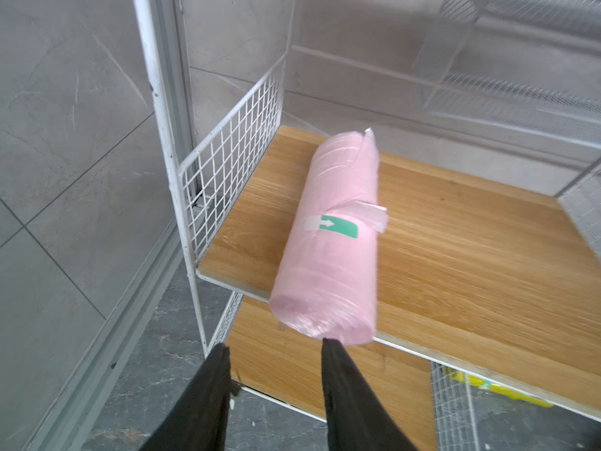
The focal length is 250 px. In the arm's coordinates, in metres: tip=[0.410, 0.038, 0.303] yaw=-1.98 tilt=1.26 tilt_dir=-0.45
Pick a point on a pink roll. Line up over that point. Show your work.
Pink roll: pixel (334, 241)
Spot straight below the gripper: (266, 388)
Error right in the image ~ 0.029 m
Error up in the image ~ 0.049 m
Image right, in the arm's axes = (cos(yaw), sin(yaw)) = (cos(-1.98), sin(-1.98)) = (-0.398, -0.917)
Image up, in the arm's axes = (-sin(yaw), cos(yaw)) = (0.917, -0.398)
Move = error right * image right + error up * image up = 0.029 * (-0.398, -0.917) + 0.049 * (0.917, -0.398) = (0.033, -0.046) m
Target = tip + move = (0.410, 0.038) + (0.033, -0.046) = (0.443, -0.008) m
Distance to move = sqrt(0.033**2 + (-0.046)**2) = 0.057 m
Already lined up (within 0.02 m)? 0.057 >= 0.02, so no
